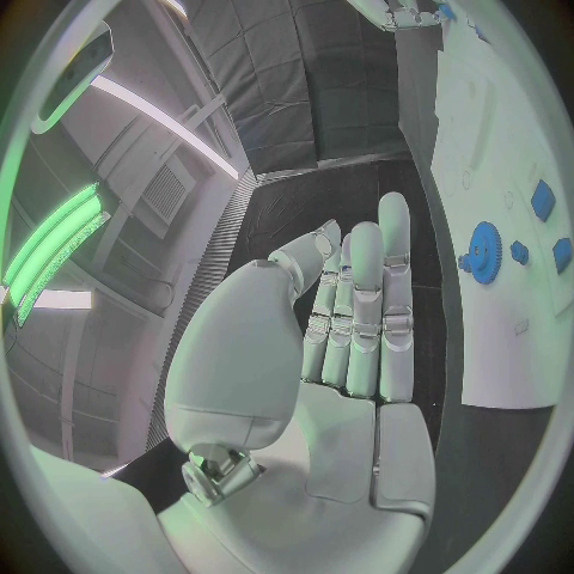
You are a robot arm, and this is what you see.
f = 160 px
Query: Could you estimate how far the point at (254,183) is from the camera?
(a) 964 millimeters
(b) 623 millimeters
(c) 403 millimeters
(d) 1491 millimeters
Result: d
Query: Please give distance of the point at (420,401) from the point at (184,289).
(a) 921 millimeters
(b) 1757 millimeters
Result: b
Query: How far is the point at (184,289) from where the picture was taken?
(a) 1325 millimeters
(b) 1930 millimeters
Result: a
Query: What depth would a depth sensor at the camera report for the point at (420,401)?
(a) 467 millimeters
(b) 229 millimeters
Result: a
